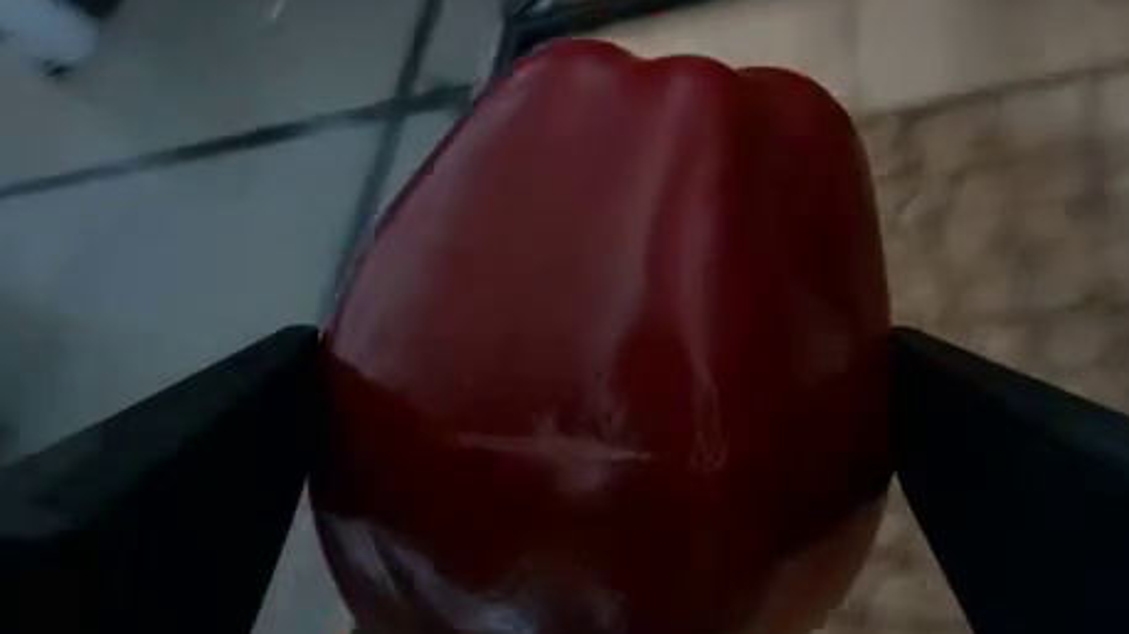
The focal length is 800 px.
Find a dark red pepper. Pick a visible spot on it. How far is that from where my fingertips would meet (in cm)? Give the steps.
Where the fingertips would meet: pixel (611, 371), depth ≈ 11.0 cm
Dark red pepper: pixel (605, 336), depth ≈ 8.1 cm
Forward = object depth - fingertip depth = 8.1 - 11.0 = -2.9 cm
Right of the fingertips ≈ -0.3 cm
Down from the fingertips ≈ -0.8 cm
Straight-line distance = √(forward² + right² + down²) = √((-2.9)² + (-0.3)² + (-0.8)²) = 3.0 cm
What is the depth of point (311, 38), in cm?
251.8
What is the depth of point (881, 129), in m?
0.429
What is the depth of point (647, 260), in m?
0.082
